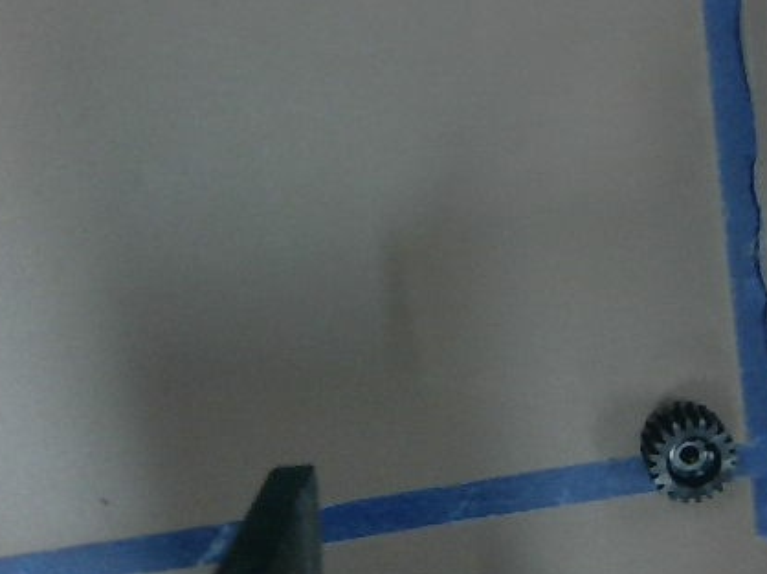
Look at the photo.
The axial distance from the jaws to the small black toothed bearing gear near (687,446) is 5 cm.
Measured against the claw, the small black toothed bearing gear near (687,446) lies right.
